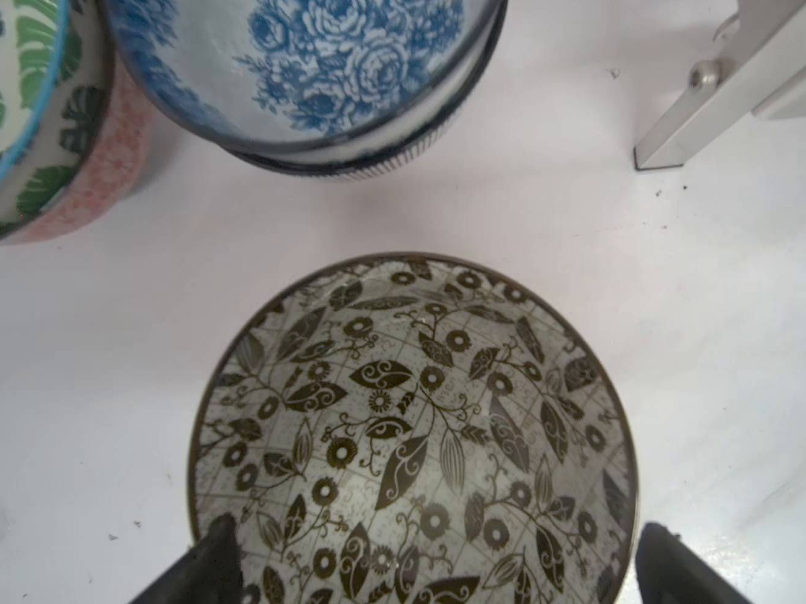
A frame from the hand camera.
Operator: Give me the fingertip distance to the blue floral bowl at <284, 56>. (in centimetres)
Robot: 16.1 centimeters
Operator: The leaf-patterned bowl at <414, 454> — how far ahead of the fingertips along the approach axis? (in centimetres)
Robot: 4.7 centimeters
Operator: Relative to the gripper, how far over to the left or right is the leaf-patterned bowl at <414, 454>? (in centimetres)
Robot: 0.9 centimeters left
